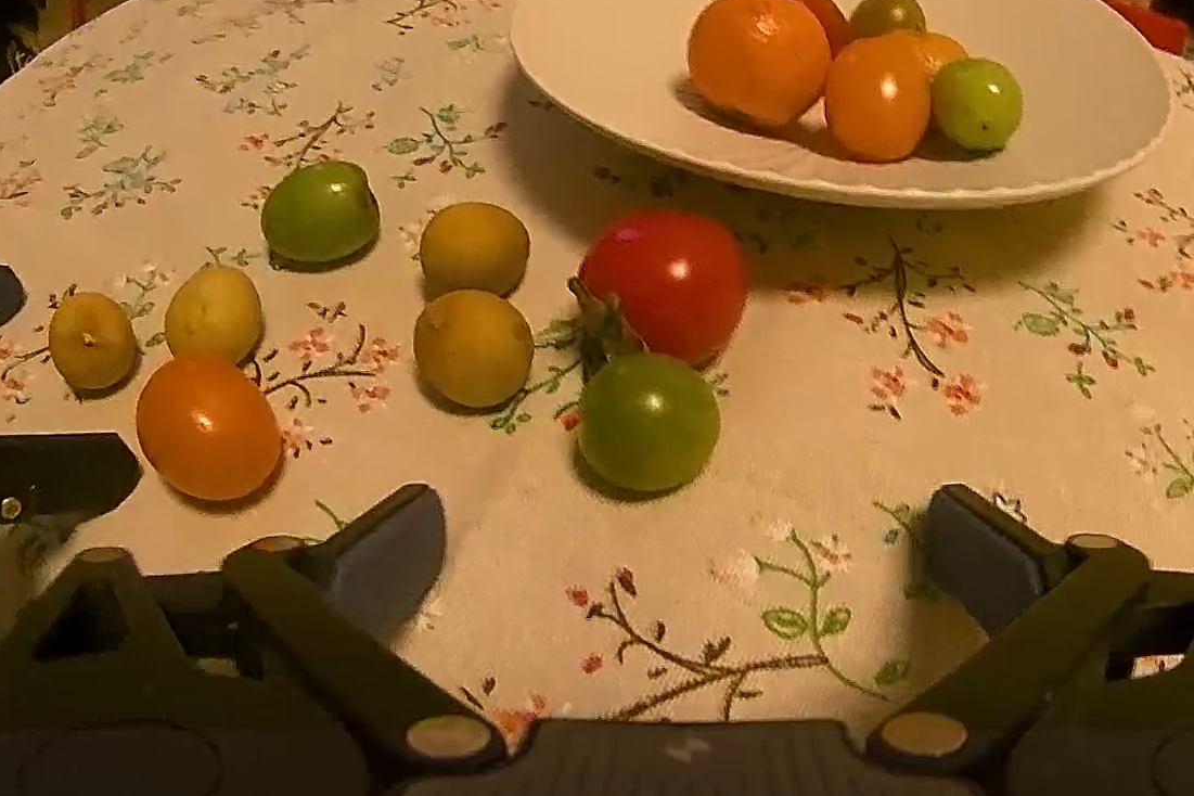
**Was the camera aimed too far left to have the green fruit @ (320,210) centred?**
no

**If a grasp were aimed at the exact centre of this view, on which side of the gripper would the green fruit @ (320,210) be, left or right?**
left

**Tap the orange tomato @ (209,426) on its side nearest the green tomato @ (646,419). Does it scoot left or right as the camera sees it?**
left

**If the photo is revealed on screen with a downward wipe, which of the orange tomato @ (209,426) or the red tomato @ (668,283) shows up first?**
the red tomato

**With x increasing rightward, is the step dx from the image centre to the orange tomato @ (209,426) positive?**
no

